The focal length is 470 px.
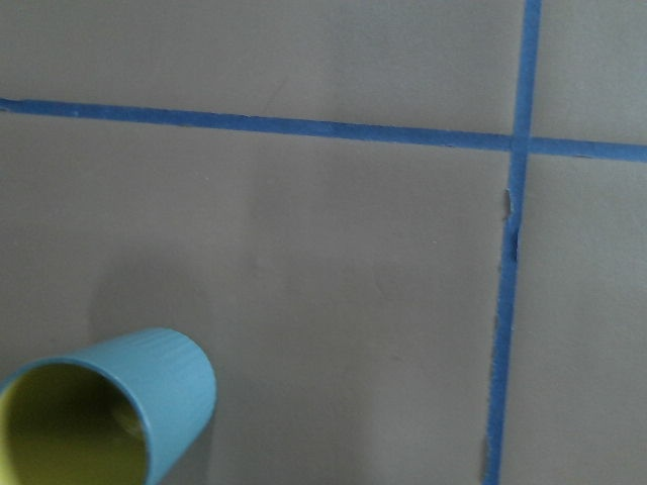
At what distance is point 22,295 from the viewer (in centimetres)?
31.5

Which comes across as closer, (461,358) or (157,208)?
(461,358)

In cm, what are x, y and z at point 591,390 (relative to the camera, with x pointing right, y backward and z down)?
(15.9, -27.8, 8.9)

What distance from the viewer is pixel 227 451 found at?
0.983 feet

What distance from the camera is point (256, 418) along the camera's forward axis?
0.298 m

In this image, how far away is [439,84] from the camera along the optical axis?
0.948 feet

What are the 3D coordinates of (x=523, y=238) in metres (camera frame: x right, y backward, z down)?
(0.120, -0.283, -0.001)

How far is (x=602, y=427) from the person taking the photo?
27.7 cm

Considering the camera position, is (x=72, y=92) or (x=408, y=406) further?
(x=72, y=92)

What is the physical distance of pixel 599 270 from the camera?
0.914ft

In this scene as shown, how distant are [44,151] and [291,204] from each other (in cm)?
17.3

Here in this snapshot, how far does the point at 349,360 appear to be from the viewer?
0.961ft

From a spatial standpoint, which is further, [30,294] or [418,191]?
[30,294]

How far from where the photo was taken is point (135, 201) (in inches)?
12.12

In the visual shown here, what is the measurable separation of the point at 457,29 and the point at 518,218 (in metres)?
0.122

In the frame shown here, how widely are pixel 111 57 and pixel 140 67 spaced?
21mm

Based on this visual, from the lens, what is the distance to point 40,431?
0.244m

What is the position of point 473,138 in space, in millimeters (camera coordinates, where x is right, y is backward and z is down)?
(91, -287, -63)

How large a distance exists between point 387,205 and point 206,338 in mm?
144

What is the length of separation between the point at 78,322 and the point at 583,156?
0.338 m

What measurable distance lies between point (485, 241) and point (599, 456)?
0.473 ft
